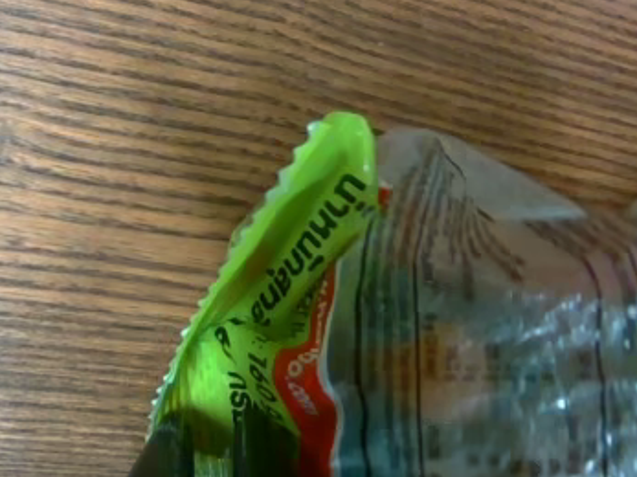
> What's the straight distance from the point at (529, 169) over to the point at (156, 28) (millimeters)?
75mm
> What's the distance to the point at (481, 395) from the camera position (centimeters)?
11.6cm
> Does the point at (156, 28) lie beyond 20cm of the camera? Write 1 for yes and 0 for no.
0
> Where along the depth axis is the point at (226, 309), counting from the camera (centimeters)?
9.7cm
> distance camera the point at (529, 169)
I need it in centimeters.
12.3cm
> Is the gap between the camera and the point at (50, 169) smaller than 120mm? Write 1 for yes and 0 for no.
1
